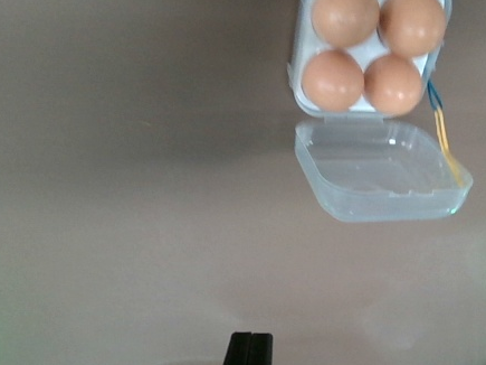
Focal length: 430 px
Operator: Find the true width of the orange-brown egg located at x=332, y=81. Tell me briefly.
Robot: Just about 1.6 in.
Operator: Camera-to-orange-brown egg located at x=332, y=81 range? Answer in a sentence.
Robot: I'd say 11.4 in.
